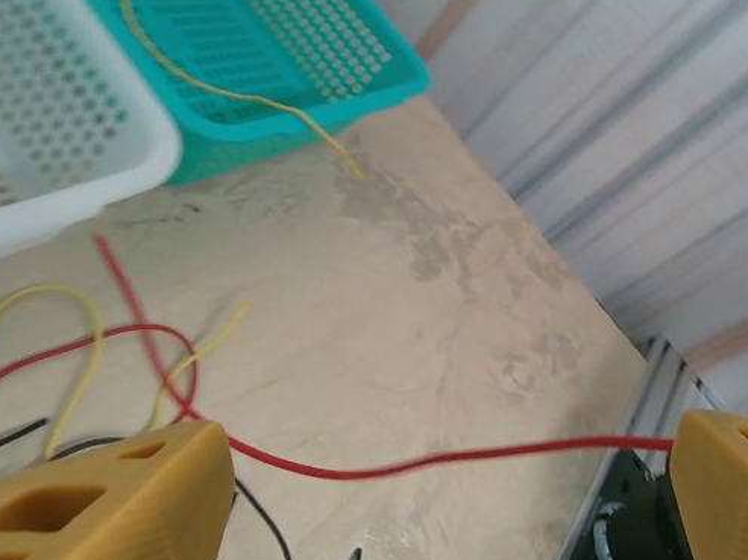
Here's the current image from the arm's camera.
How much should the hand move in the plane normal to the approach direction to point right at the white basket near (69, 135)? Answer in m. 0.224 m to the left; 0.034 m down
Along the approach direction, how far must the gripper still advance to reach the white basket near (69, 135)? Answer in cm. 26.4 cm
